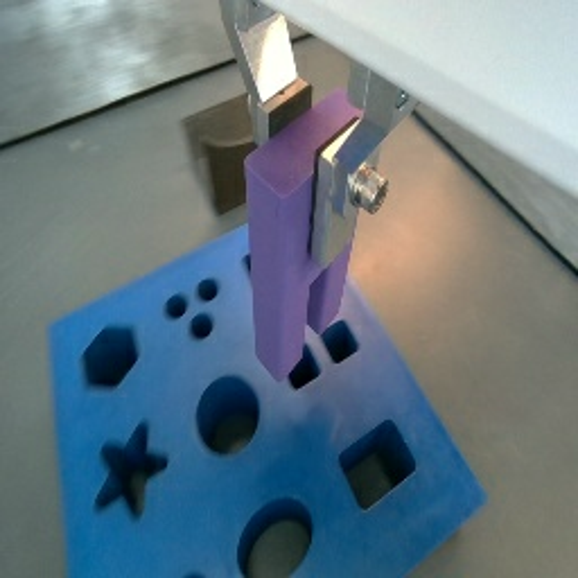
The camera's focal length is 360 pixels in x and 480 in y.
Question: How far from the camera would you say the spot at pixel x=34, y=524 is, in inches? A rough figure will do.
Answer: It's about 10 inches away.

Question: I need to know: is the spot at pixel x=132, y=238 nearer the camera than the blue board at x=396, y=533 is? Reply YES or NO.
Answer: NO

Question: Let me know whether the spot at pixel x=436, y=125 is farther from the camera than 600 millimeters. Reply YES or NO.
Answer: NO

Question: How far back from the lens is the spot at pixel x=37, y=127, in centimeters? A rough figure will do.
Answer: It's roughly 47 centimeters from the lens.

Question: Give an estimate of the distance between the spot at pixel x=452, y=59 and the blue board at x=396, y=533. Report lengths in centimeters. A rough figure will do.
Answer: The distance is about 20 centimeters.

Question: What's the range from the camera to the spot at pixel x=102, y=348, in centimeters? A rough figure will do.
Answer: Close to 28 centimeters.

